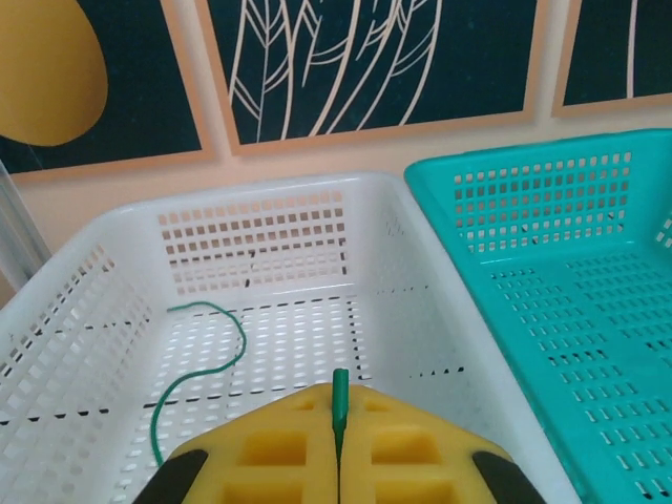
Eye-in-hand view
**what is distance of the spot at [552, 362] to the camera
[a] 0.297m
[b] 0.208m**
a

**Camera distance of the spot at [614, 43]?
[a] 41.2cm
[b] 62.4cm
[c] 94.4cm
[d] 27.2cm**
a

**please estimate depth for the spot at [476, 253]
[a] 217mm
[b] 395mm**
b

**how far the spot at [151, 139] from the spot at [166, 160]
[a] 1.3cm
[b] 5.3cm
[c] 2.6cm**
c

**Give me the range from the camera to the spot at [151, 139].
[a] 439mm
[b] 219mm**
a

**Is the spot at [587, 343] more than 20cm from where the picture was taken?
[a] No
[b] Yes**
b

